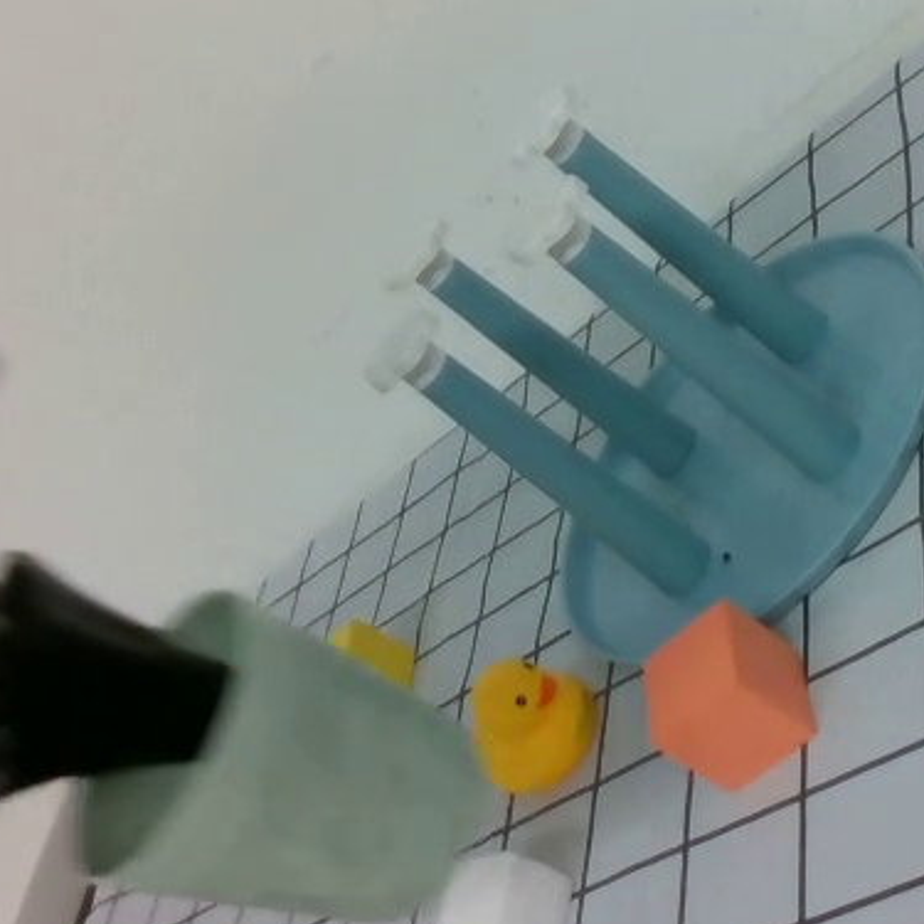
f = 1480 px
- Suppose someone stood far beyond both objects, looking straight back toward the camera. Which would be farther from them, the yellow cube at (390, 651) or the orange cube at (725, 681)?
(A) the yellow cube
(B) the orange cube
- B
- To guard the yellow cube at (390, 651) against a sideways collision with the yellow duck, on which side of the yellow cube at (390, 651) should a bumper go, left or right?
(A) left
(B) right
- B
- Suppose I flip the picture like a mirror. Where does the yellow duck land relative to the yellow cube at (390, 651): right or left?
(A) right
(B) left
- B
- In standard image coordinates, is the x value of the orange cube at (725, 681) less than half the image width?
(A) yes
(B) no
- B
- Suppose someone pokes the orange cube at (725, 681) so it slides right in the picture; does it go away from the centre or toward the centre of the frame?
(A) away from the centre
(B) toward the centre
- A
